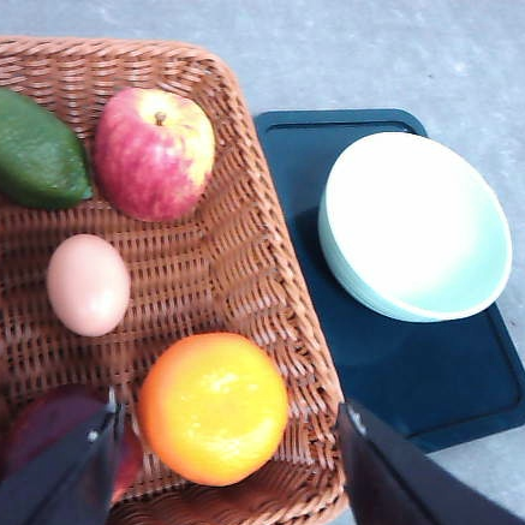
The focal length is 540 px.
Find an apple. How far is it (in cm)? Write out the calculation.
Pixel: (154, 141)
Edges: (133, 216), (171, 94)
Span in the image = sqrt((171 - 133)**2 + (216 - 94)**2) = 128 px
Actual span ~ 7.4 cm
Distance from the camera = focal length * actual span / span in the image = 540 * 7.4 / 128 = 31.2 cm
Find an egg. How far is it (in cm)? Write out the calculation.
Pixel: (88, 275)
Edges: (88, 234), (88, 335)
Span in the image = 335 - 234 = 101 px
Actual span ~ 5.7 cm
Distance from the camera = focal length * actual span / span in the image = 540 * 5.7 / 101 = 30.5 cm
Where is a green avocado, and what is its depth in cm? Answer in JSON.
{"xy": [7, 138], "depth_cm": 29.1}
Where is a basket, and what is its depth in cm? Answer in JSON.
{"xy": [218, 269], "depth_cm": 35.2}
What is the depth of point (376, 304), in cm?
35.5
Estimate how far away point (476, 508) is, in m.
0.082
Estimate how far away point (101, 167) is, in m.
0.312
